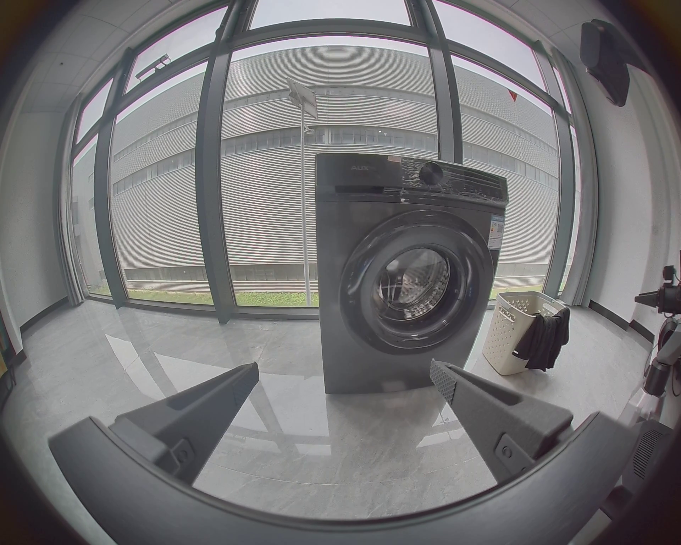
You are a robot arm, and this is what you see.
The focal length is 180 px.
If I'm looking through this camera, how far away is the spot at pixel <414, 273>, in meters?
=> I'd estimate 0.540m.
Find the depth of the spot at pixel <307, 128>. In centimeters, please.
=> Maybe 90.2cm.
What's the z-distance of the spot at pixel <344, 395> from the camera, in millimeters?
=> 657mm, roughly.
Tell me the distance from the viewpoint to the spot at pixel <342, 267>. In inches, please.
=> Estimated at 19.1in.
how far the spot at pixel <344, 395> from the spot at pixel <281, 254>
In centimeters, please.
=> Around 87.6cm, point to point.
